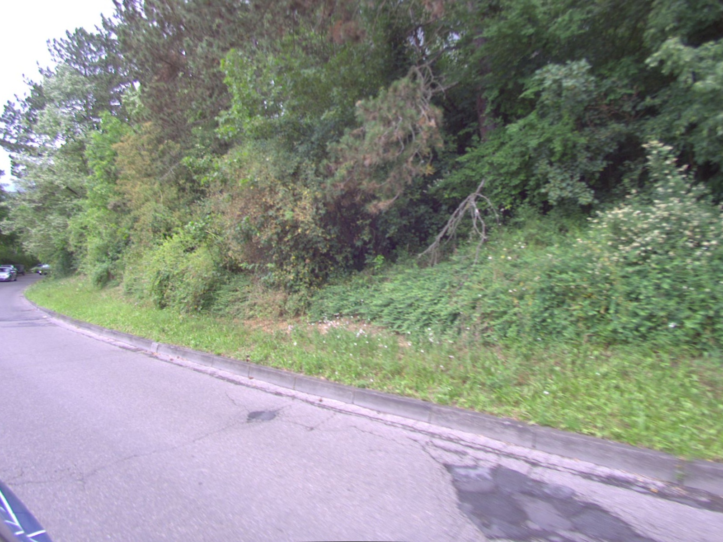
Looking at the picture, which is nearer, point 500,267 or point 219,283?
point 500,267

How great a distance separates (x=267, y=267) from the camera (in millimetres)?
9310

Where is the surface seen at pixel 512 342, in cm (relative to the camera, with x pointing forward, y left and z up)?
(552, -184, -85)

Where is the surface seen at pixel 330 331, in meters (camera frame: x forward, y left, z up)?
(7.12, 0.49, -0.93)

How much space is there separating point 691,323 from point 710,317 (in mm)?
167

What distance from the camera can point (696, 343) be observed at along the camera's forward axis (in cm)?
448

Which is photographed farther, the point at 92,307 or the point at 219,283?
the point at 92,307

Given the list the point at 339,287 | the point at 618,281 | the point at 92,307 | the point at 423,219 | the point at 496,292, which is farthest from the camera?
the point at 92,307

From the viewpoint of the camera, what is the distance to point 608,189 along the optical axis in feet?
24.8

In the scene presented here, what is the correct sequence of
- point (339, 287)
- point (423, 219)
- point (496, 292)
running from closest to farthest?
point (496, 292) < point (339, 287) < point (423, 219)

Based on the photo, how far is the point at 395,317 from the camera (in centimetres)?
688

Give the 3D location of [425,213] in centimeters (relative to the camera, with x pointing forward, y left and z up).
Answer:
(875, -124, 108)

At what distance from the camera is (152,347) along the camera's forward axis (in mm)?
8519

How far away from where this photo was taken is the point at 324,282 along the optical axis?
8.70 meters

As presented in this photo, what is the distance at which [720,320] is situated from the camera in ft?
14.7

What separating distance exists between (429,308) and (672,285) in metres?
2.84

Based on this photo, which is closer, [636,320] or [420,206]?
[636,320]

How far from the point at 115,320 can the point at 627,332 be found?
11.8 meters

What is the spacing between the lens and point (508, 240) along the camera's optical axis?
23.8ft

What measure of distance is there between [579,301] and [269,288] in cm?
556

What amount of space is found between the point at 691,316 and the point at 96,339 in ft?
37.6

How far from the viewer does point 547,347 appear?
205 inches

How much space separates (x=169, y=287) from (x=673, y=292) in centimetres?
894
